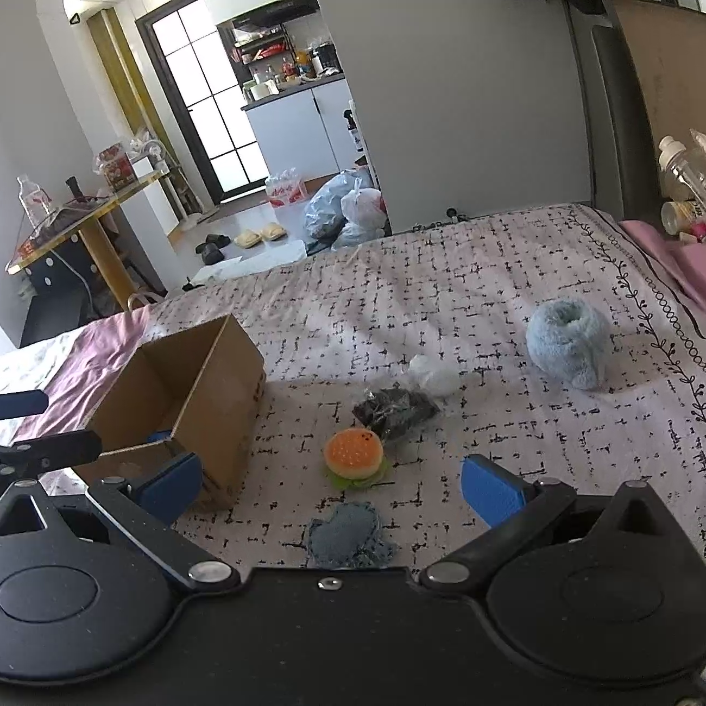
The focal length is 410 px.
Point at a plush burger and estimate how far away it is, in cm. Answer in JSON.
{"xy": [353, 459], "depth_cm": 33.4}
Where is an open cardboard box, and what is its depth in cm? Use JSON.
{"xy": [189, 402], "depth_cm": 34.0}
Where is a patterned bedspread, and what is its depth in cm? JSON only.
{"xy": [481, 271], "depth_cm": 54.8}
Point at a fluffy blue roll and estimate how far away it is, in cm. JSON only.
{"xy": [568, 341], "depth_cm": 32.9}
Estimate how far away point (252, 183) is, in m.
3.23
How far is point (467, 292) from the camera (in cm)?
52.8
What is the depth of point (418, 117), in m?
1.34
